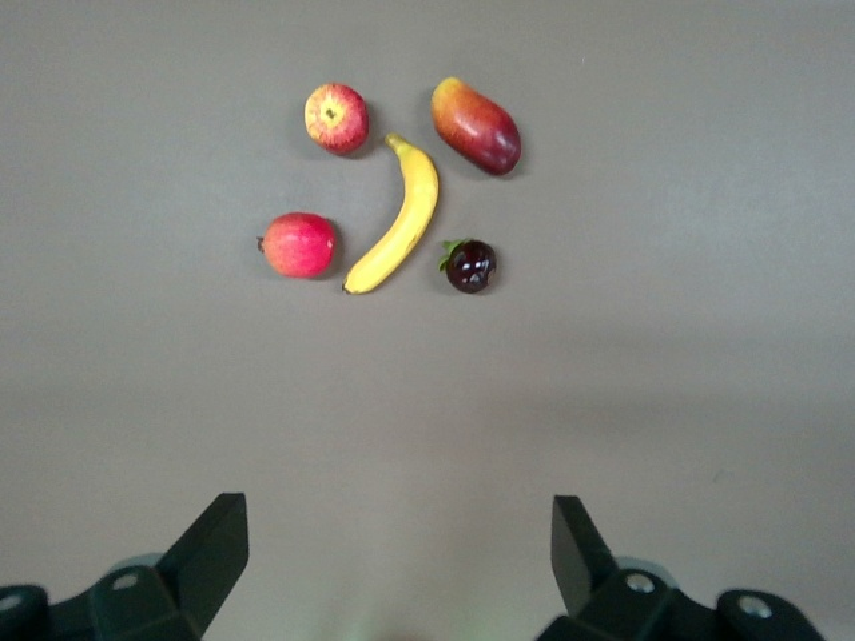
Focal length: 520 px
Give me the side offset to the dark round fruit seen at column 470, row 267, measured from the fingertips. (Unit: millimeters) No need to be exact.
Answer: Right by 53 millimeters
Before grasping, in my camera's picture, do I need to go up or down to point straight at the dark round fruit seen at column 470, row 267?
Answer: Up
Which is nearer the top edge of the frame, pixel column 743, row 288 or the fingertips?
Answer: Pixel column 743, row 288
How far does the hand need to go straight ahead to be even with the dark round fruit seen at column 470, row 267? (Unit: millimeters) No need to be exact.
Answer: Approximately 418 millimeters
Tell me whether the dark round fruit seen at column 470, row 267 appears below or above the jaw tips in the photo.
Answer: Above
